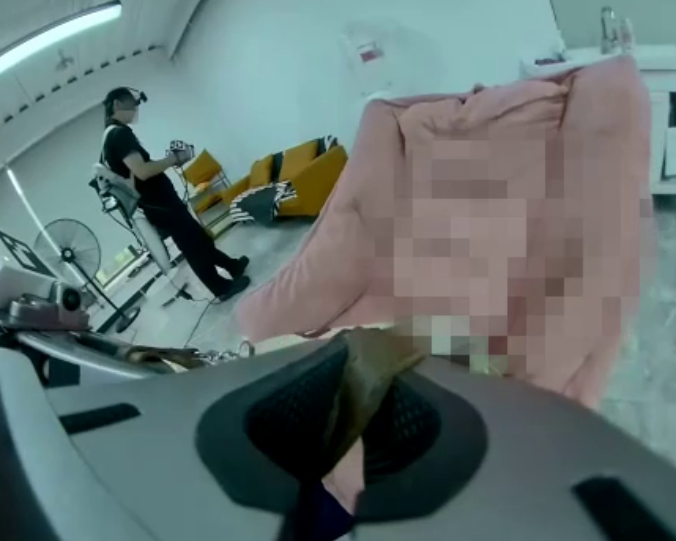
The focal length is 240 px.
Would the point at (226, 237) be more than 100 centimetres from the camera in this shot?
Yes
